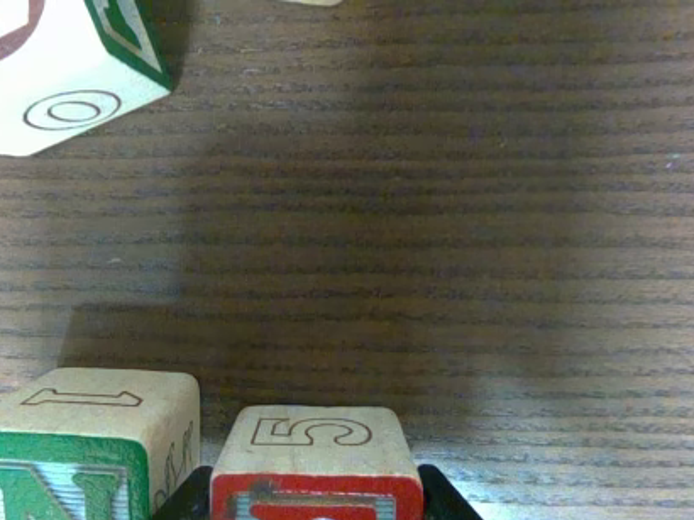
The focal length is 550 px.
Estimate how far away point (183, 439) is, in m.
0.095
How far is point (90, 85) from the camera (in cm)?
7.7
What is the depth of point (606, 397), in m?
0.102
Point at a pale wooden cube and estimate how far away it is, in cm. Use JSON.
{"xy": [77, 454], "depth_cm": 7.8}
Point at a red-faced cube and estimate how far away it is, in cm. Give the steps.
Position in the image: (313, 481)
Endpoints: (212, 508), (422, 508)
Size in the image = 422 − 212 = 210 px
Physical size ≈ 2.9 cm
Depth = focal length × physical size ÷ size in the image = 550 × 2.9 ÷ 210 = 7.6 cm
